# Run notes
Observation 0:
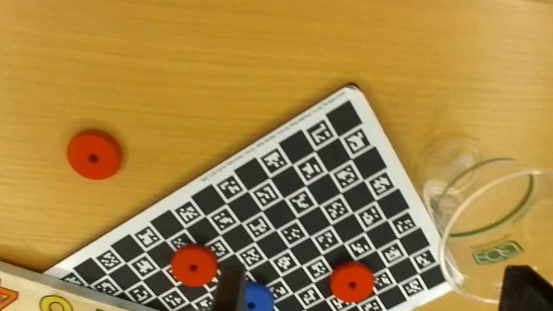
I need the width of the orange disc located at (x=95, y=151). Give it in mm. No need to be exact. 39 millimetres
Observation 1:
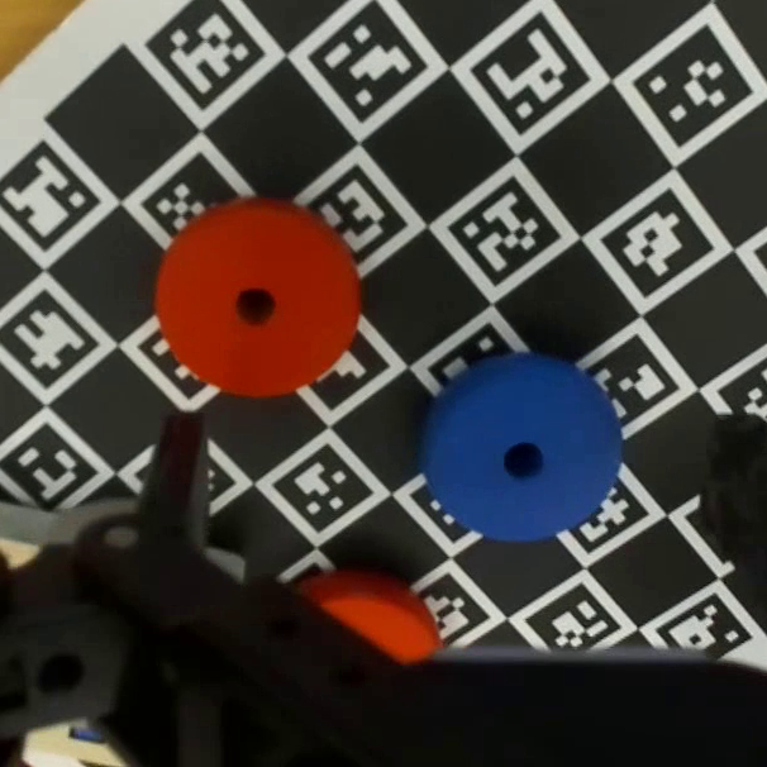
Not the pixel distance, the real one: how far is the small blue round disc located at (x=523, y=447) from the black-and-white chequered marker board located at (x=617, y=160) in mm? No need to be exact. 57 millimetres
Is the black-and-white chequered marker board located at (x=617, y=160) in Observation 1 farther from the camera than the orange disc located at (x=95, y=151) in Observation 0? No
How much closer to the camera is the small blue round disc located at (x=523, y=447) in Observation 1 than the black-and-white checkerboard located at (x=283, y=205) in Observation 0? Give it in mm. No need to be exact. 192 millimetres
